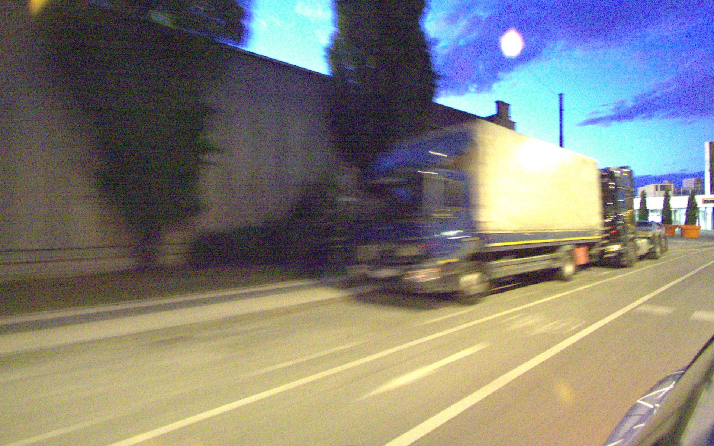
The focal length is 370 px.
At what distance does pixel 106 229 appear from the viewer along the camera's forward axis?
11372 mm

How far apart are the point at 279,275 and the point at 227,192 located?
14.9 ft

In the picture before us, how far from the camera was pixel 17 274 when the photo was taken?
10.1 metres

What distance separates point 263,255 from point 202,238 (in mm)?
2241

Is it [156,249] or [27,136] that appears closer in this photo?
[27,136]

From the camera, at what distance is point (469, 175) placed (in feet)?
24.4

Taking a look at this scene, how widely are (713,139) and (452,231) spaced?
286ft

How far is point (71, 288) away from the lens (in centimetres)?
899

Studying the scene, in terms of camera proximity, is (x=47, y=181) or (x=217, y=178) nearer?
(x=47, y=181)

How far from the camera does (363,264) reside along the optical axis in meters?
7.76

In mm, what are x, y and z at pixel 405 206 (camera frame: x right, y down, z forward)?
(1265, -271, 8815)

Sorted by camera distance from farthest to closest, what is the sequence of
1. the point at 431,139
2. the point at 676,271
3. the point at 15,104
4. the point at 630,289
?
the point at 676,271 > the point at 15,104 > the point at 630,289 > the point at 431,139

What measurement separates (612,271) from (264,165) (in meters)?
13.0

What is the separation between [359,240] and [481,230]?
2535 mm

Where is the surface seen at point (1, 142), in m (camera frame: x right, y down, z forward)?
(-9.44, -1.97, 9.94)

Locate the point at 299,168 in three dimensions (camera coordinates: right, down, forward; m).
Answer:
(-2.27, -2.10, 15.87)

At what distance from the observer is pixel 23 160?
402 inches

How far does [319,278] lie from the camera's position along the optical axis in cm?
1029

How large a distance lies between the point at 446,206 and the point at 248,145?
30.8 ft

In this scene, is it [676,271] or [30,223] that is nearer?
[30,223]

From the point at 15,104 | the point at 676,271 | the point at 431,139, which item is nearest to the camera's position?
the point at 431,139

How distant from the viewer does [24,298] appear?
802 centimetres

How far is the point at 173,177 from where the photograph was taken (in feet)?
36.6
